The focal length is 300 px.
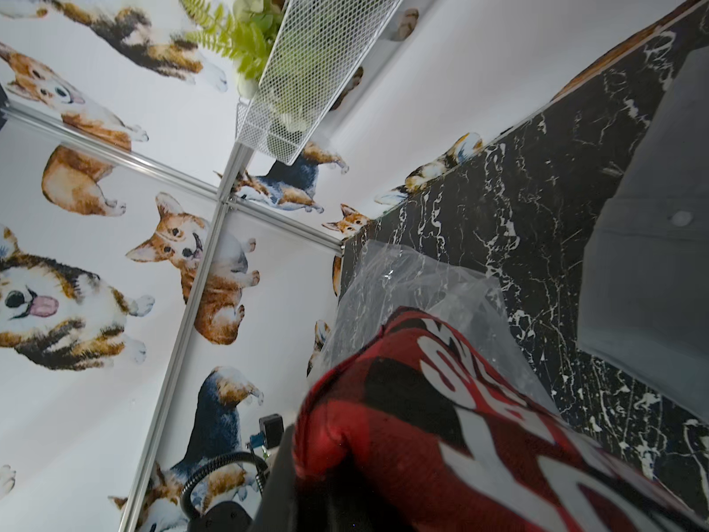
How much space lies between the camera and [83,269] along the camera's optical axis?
0.628 m

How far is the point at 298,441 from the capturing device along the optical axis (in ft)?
0.224

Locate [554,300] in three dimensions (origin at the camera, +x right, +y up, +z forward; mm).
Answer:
(261, -43, 437)

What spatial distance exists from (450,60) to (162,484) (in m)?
0.978

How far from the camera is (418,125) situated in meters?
0.624

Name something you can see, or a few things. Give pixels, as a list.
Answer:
- bunched cloth (453, 437)

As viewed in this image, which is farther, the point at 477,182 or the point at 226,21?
the point at 477,182

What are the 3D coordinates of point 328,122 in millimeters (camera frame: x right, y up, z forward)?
(-60, 280, 628)

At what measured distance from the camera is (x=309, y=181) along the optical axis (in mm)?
799

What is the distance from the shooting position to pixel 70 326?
1.926ft

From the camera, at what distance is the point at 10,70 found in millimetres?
535

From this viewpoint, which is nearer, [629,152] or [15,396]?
[629,152]

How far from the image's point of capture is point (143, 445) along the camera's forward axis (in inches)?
23.94

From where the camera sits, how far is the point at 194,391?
2.292 feet

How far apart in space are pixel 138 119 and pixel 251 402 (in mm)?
717

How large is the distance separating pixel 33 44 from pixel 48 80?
0.082 metres

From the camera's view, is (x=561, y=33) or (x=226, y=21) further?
(x=561, y=33)

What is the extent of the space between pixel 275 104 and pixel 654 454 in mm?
574
